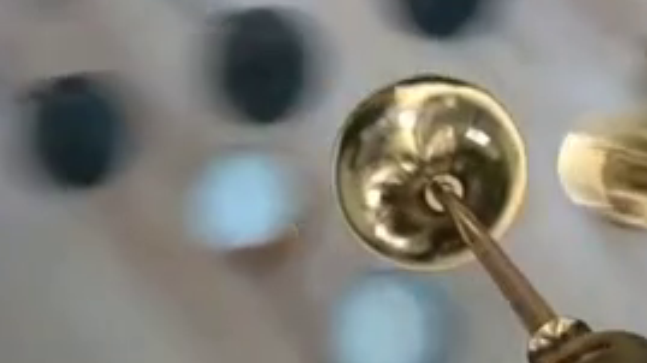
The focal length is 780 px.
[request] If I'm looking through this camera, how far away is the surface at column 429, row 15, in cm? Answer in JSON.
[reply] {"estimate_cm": 45.2}
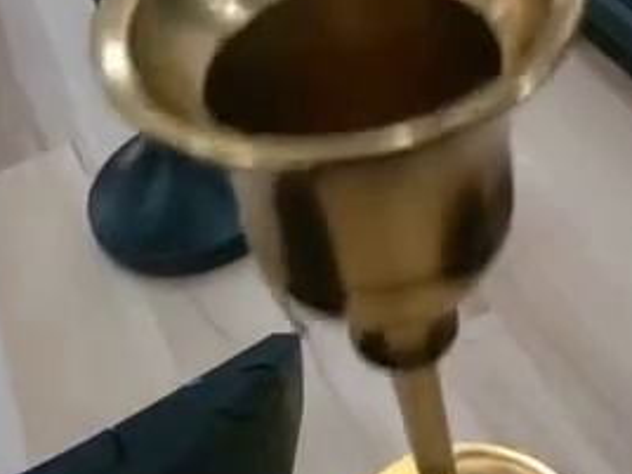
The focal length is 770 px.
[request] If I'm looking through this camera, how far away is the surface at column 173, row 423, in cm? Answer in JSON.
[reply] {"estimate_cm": 8.0}
